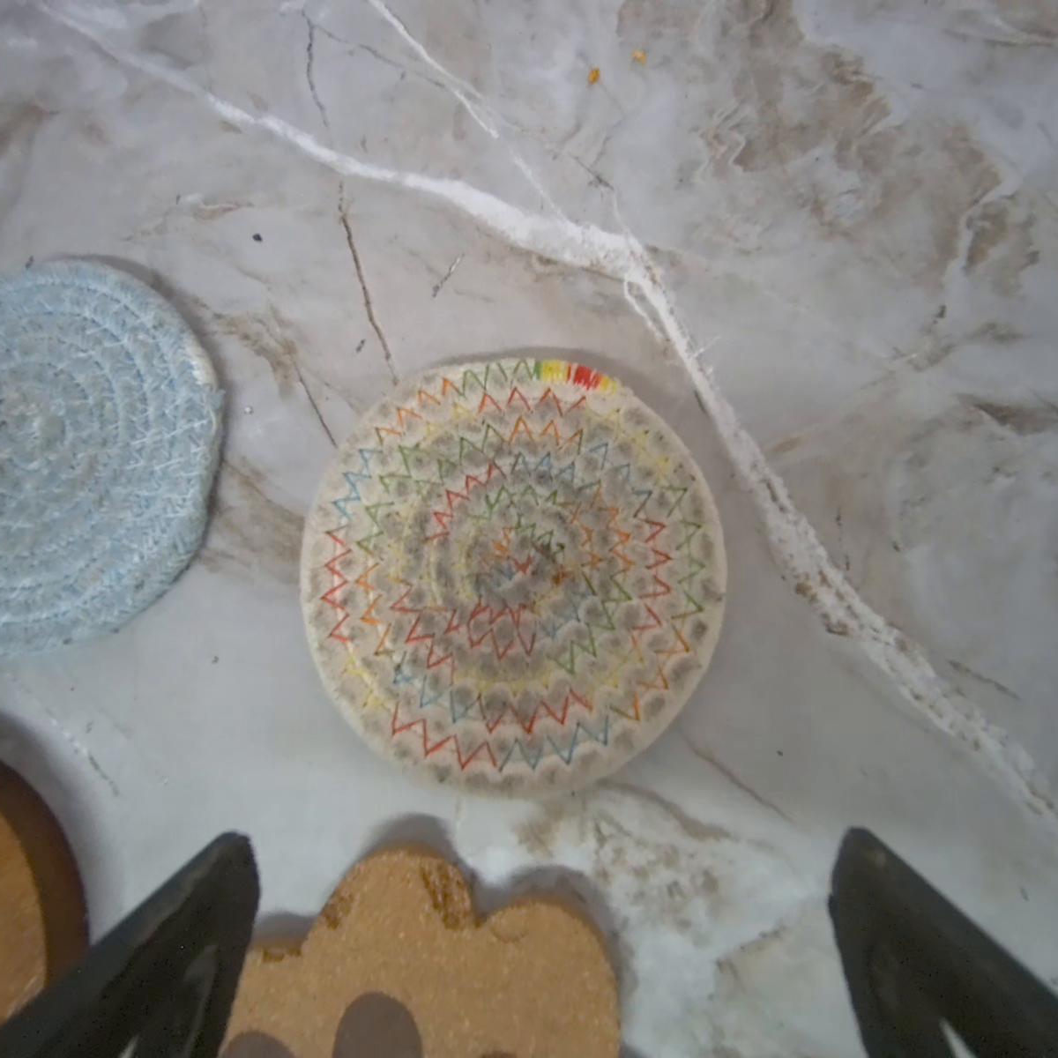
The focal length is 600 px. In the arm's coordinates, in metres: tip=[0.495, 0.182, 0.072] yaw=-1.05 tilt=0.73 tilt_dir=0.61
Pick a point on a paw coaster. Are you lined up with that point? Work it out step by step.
Paw coaster: pixel (444, 943)
Going straight down, the gripper lands at: (553, 804)
Error right in the image ≈ -0.024 m
Error up in the image ≈ -0.026 m
Image right, in the arm's axes = (cos(yaw), sin(yaw)) = (cos(-1.05), sin(-1.05)) = (0.498, -0.867)
Image up, in the arm's axes = (-sin(yaw), cos(yaw)) = (0.867, 0.498)
Move = error right * image right + error up * image up = -0.024 * (0.498, -0.867) + (-0.026) * (0.867, 0.498) = (-0.034, 0.008) m
Goal = tip + move = (0.495, 0.182) + (-0.034, 0.008) = (0.461, 0.190) m
Length of the move = sqrt((-0.034)^2 + 0.008^2) = 0.035 m
Lined up (within 0.02 m)? 0.035 >= 0.02, so no
